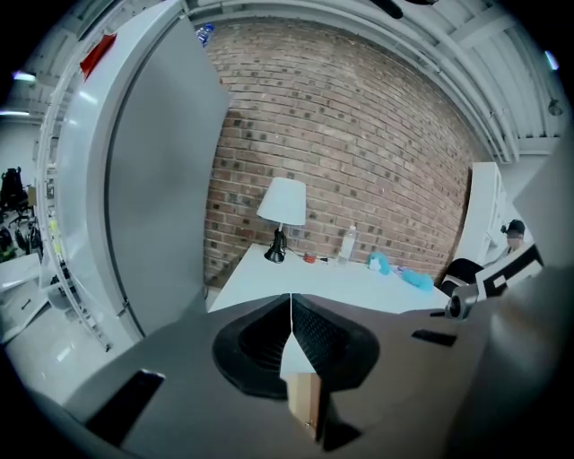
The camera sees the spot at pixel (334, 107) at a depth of 59.3 centimeters.
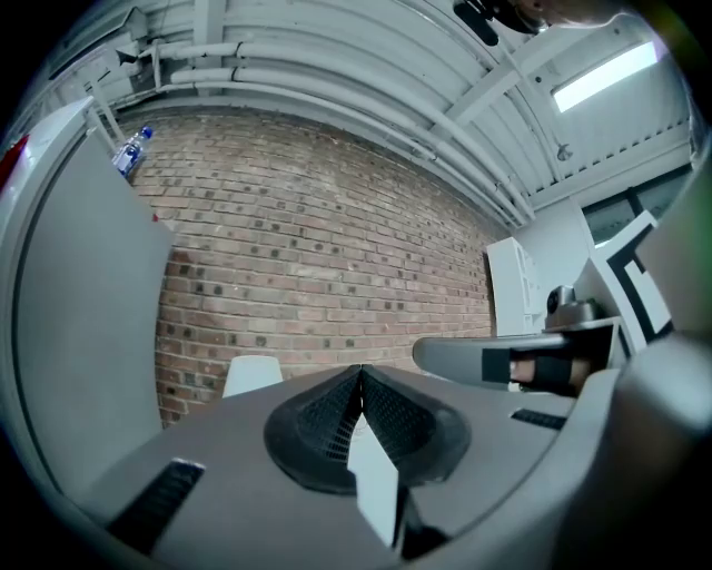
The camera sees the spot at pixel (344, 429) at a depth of 8.2 centimeters.
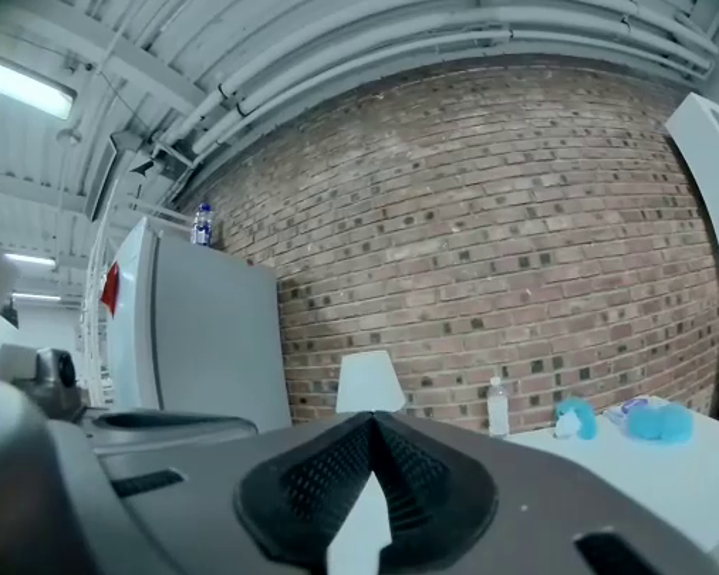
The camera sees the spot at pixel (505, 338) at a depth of 59.8 centimeters.
